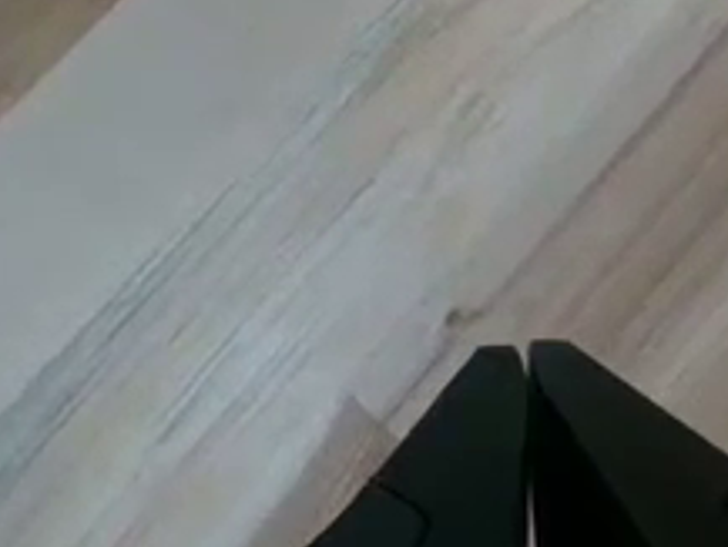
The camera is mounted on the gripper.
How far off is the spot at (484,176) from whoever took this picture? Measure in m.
0.212 meters.
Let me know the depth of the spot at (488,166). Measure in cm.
21.2 centimeters, roughly.
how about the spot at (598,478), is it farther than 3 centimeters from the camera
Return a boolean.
True
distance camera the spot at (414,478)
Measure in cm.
Approximately 7.5 centimeters.
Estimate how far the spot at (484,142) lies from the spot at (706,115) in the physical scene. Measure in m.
About 0.044 meters apart.
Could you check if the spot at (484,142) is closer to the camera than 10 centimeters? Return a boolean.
False
